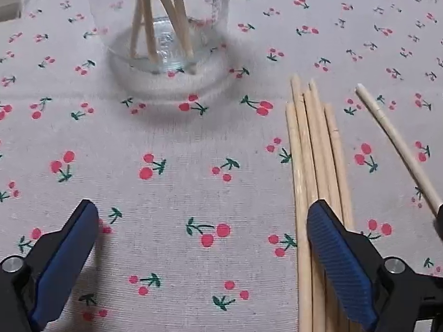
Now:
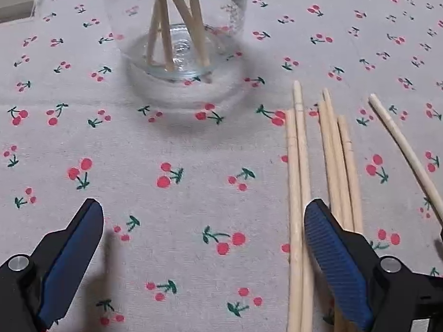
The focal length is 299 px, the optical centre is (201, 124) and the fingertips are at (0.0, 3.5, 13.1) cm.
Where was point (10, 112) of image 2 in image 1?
out of view
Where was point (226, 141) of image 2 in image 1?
[210, 132]
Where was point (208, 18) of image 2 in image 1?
[192, 11]
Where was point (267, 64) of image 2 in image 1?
[251, 56]
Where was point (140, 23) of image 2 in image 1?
[124, 17]
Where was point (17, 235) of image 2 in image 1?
[0, 229]
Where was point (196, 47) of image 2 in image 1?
[179, 39]
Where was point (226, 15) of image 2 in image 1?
[210, 7]
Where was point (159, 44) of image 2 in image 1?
[142, 36]
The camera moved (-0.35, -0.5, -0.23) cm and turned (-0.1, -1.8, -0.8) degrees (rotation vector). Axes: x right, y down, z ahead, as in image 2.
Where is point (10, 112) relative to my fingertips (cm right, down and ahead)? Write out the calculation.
In image 1: out of view, so can't triangulate
Depth ≈ 16.9 cm
Right of the camera ≈ -12.6 cm
Down from the camera ≈ -0.8 cm
Offset = (right, down, depth) - fingertips = (-12.6, -0.8, 16.9) - (0.0, 3.5, 13.1) = (-12.6, -4.3, 3.8) cm
Between the fingers? no
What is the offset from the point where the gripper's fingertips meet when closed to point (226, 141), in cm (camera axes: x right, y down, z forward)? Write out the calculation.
In image 1: (210, 132)
Lens distortion: small
Without the rotation = (210, 132) rotated by (0.1, 1.8, 0.8) degrees = (219, 132)
Parallax in y = 132 - 141 = -9 px, too small to triangulate
Depth ≈ 15.6 cm
Right of the camera = (x - centre x) * depth / focal length = (226 - 201) * 15.6 / 299 = 1.3 cm
Down from the camera = (y - centre y) * depth / focal length = (141 - 124) * 15.6 / 299 = 0.9 cm
Offset = (right, down, depth) - fingertips = (1.3, 0.9, 15.6) - (0.0, 3.5, 13.1) = (1.3, -2.6, 2.5) cm
Between the fingers? no
